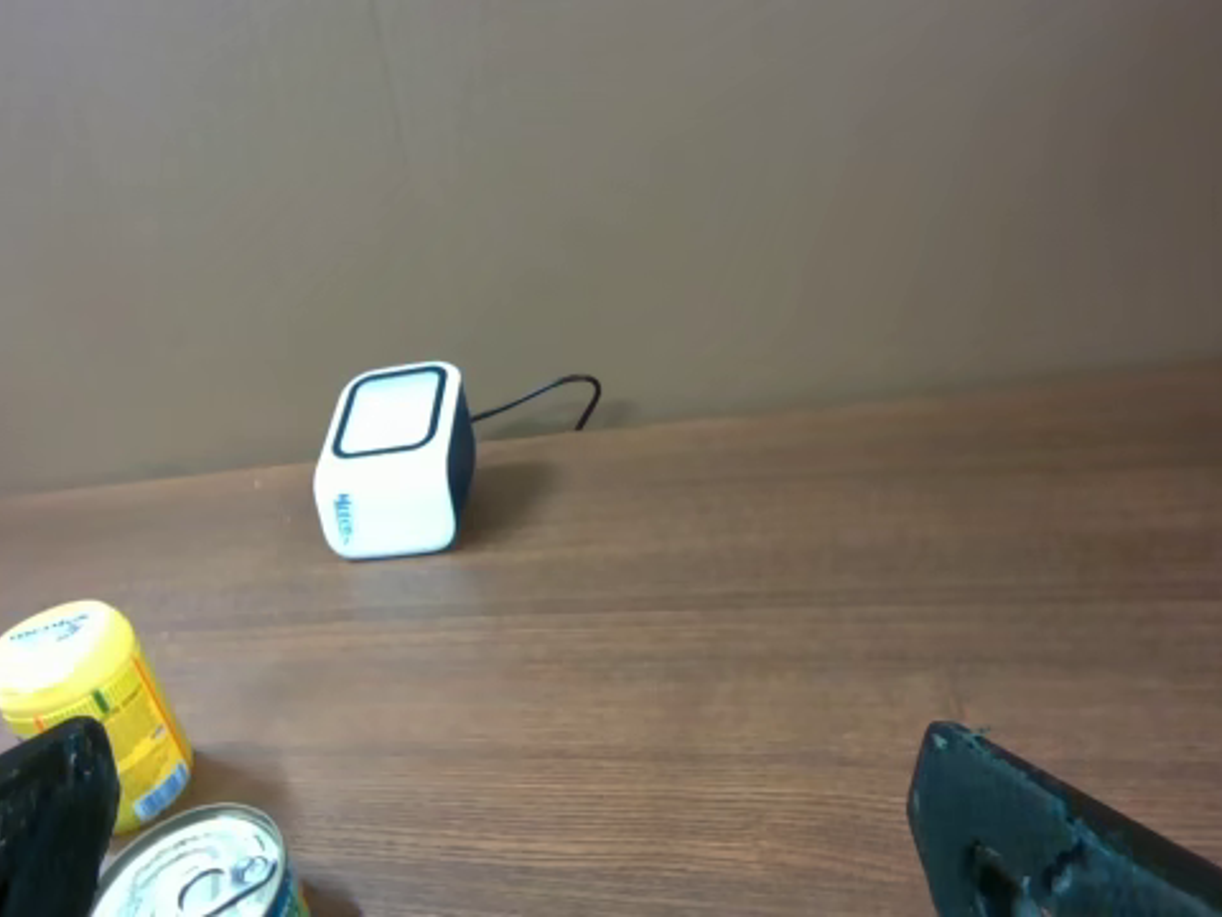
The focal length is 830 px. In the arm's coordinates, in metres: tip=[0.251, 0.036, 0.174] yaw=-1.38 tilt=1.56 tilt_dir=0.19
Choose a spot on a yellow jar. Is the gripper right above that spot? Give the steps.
Yellow jar: at (67, 666)
Where the gripper would land: below the picture
Error right in the picture ≈ -0.207 m
Error up in the picture ≈ 0.192 m
Picture right, in the arm's axes = (cos(yaw), sin(yaw)) = (cos(-1.38), sin(-1.38)) = (0.190, -0.982)
Picture up, in the arm's axes = (-sin(yaw), cos(yaw)) = (0.982, 0.190)
Move = error right * picture right + error up * picture up = -0.207 * (0.190, -0.982) + 0.192 * (0.982, 0.190) = (0.149, 0.240) m
New position = tip + move = (0.251, 0.036) + (0.149, 0.240) = (0.400, 0.276) m
Length of the move = sqrt(0.149^2 + 0.240^2) = 0.282 m
Lined up (within 0.02 m)? 0.282 >= 0.02, so no
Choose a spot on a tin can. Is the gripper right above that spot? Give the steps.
Tin can: at (207, 867)
Where the gripper would land: below the picture
Error right in the picture ≈ -0.146 m
Error up in the picture ≈ 0.132 m
Picture right, in the arm's axes = (cos(yaw), sin(yaw)) = (cos(-1.38), sin(-1.38)) = (0.190, -0.982)
Picture up, in the arm's axes = (-sin(yaw), cos(yaw)) = (0.982, 0.190)
Move = error right * picture right + error up * picture up = -0.146 * (0.190, -0.982) + 0.132 * (0.982, 0.190) = (0.102, 0.168) m
New position = tip + move = (0.251, 0.036) + (0.102, 0.168) = (0.353, 0.204) m
Length of the move = sqrt(0.102^2 + 0.168^2) = 0.197 m
Lined up (within 0.02 m)? 0.197 >= 0.02, so no
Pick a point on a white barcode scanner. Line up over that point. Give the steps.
White barcode scanner: at (400, 444)
Where the gripper would land: below the picture
Error right in the picture ≈ -0.102 m
Error up in the picture ≈ 0.408 m
Picture right, in the arm's axes = (cos(yaw), sin(yaw)) = (cos(-1.38), sin(-1.38)) = (0.190, -0.982)
Picture up, in the arm's axes = (-sin(yaw), cos(yaw)) = (0.982, 0.190)
Move = error right * picture right + error up * picture up = -0.102 * (0.190, -0.982) + 0.408 * (0.982, 0.190) = (0.381, 0.178) m
New position = tip + move = (0.251, 0.036) + (0.381, 0.178) = (0.632, 0.214) m
Length of the move = sqrt(0.381^2 + 0.178^2) = 0.421 m
Lined up already (within 0.02 m)? 0.421 >= 0.02, so no
